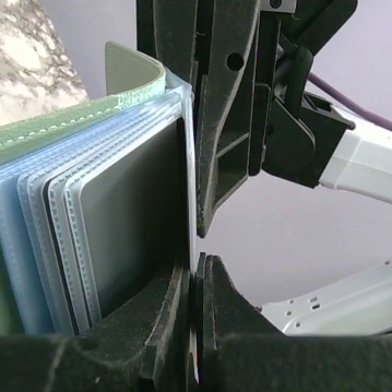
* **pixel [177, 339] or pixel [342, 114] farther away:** Pixel [342, 114].
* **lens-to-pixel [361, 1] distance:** 59 centimetres.
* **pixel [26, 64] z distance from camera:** 50 centimetres.
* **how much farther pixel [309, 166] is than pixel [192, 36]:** 13 centimetres.
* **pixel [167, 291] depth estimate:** 10 centimetres.
